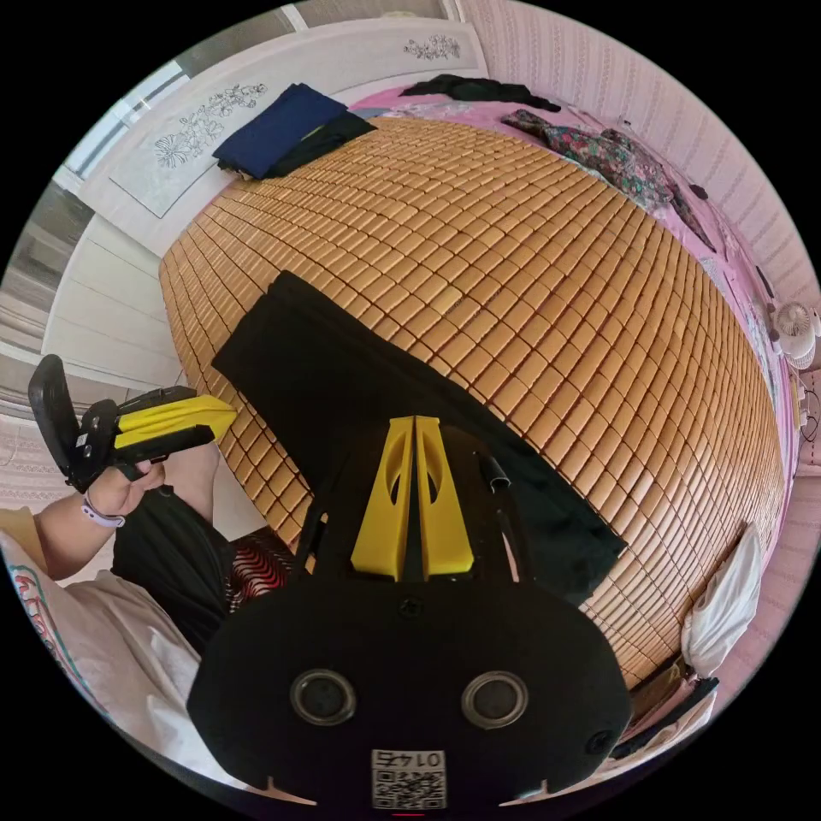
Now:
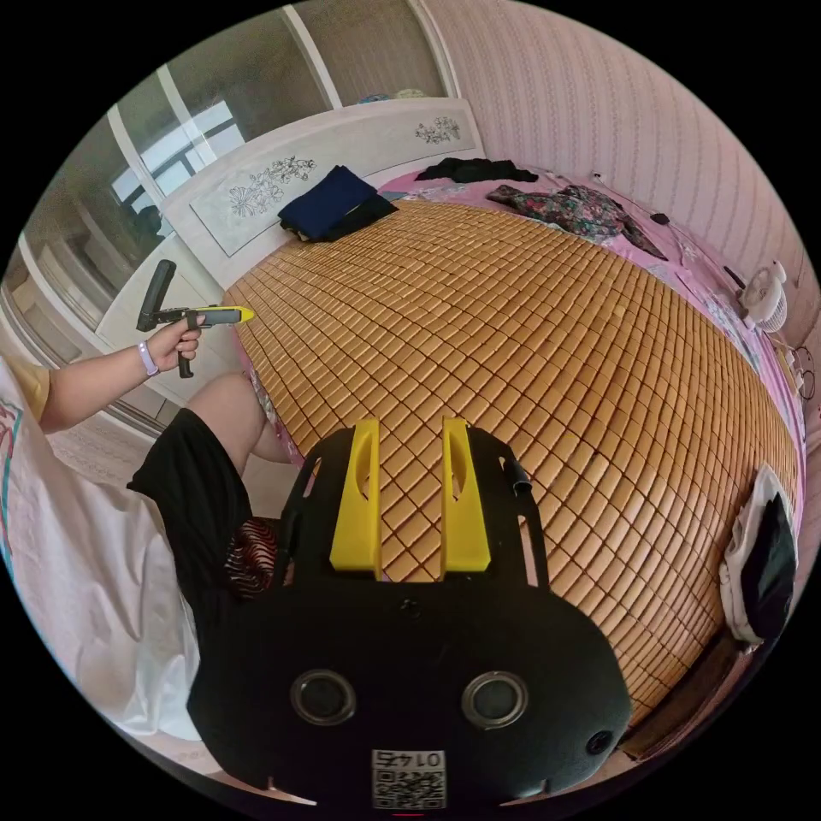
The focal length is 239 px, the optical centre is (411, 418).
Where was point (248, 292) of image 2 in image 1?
[181, 261]
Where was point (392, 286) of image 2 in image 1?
[367, 252]
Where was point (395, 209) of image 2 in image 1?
[372, 129]
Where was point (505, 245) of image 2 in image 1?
[537, 192]
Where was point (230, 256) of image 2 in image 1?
[162, 217]
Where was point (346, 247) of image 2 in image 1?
[301, 183]
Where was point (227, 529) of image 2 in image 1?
[221, 587]
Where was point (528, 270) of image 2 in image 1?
[575, 242]
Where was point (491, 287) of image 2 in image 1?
[524, 266]
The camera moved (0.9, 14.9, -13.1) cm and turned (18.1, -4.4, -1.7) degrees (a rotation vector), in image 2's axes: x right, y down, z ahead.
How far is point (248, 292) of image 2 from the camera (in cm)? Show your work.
Same point in image 1: (181, 261)
Lens distortion: too large to triangulate
Depth ≈ 66.0 cm
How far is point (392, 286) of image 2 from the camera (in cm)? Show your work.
Same point in image 1: (367, 252)
Lens distortion: too large to triangulate
Depth ≈ 45.6 cm
